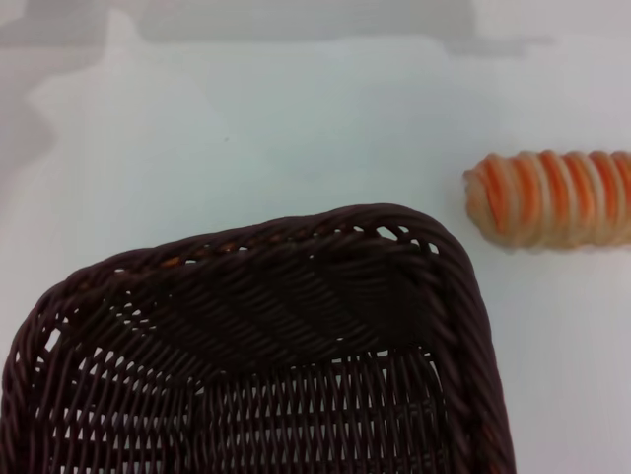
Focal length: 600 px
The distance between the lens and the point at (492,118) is forty-four centimetres.
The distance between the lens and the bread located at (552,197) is thirty-seven centimetres.
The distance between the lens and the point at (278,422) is thirty-one centimetres.
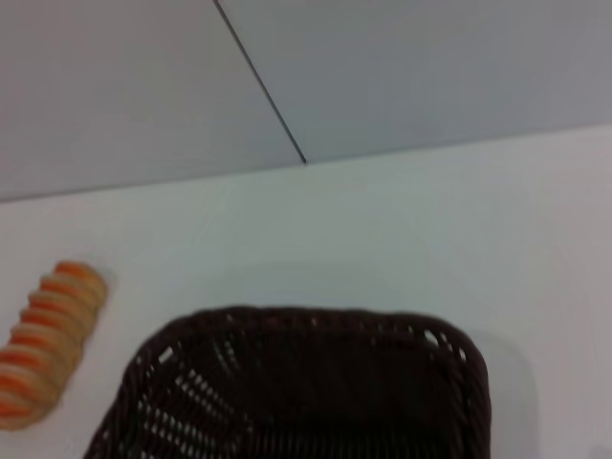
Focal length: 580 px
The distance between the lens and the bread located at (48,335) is forty-five centimetres.
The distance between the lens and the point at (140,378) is thirty-two centimetres.
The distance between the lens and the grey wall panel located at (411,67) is forty-one centimetres.
